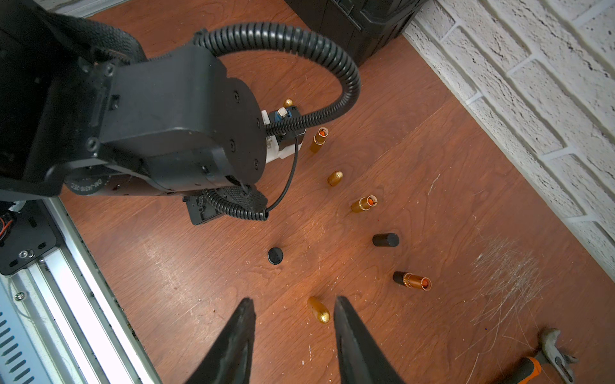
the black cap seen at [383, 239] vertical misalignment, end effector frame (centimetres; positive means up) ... -13.0
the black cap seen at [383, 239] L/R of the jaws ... right
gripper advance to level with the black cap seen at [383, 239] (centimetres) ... 21.0
